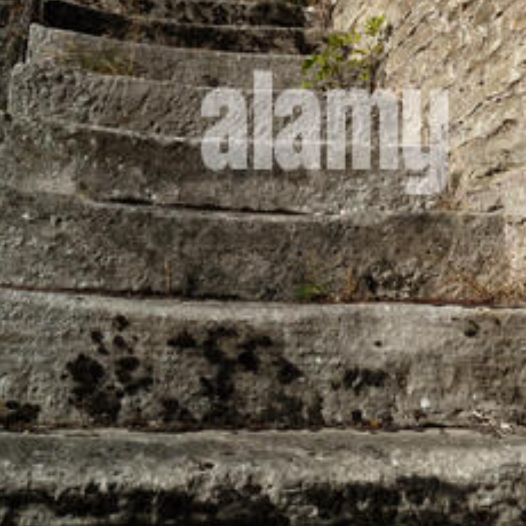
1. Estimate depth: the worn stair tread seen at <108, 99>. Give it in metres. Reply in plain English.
Around 2.77 meters.
